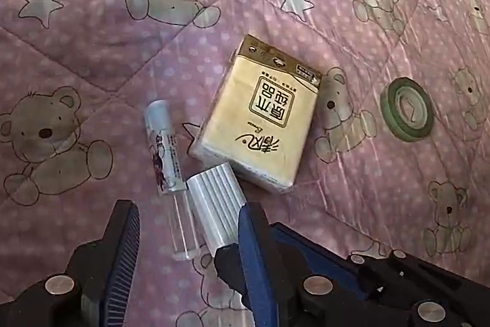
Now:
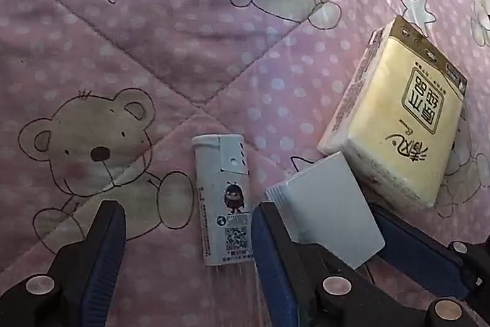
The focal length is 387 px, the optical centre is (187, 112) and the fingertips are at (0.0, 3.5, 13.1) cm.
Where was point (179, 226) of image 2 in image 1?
[103, 176]
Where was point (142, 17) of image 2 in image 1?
[67, 35]
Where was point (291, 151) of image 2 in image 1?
[181, 120]
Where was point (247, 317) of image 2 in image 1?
[163, 241]
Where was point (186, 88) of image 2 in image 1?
[101, 82]
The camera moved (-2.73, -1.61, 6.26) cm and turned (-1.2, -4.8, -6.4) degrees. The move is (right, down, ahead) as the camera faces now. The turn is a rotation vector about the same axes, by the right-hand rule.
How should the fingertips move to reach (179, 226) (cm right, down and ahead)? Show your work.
Same point in image 1: (103, 176)
Lens distortion: small
Corrected for the turn = (103, 176) rotated by (1.2, 4.8, 6.4) degrees = (131, 159)
Parallax in y = 159 - 226 = -67 px
Pixels from centre = 159 - 112 = 47 px
Depth = (focal length * move down - pixels from centre * move ahead) / parallax = (387 * (-1.61) - 47 * 6.26) / (-67) = (-623.07 - 294.22) / (-67) = -917.29 / (-67) = 13.7 cm
Right of the camera ≈ -0.3 cm
Down from the camera ≈ 4.2 cm
From the fingertips = (right, down, depth) - fingertips = (-0.3, 4.2, 13.7) - (0.0, 3.5, 13.1) = (-0.3, 0.7, 0.6) cm
If I closed now, would that point be between the fingertips? yes
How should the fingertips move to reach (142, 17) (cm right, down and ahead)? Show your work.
Same point in image 1: (67, 35)
Lens distortion: too large to triangulate
Depth ≈ 15.8 cm
Right of the camera = (x - centre x) * depth / focal length = (142 - 187) * 15.8 / 387 = -1.8 cm
Down from the camera = (y - centre y) * depth / focal length = (17 - 112) * 15.8 / 387 = -3.9 cm
From the fingertips = (right, down, depth) - fingertips = (-1.8, -3.9, 15.8) - (0.0, 3.5, 13.1) = (-1.8, -7.4, 2.7) cm
If I closed now, would that point be between the fingertips? no
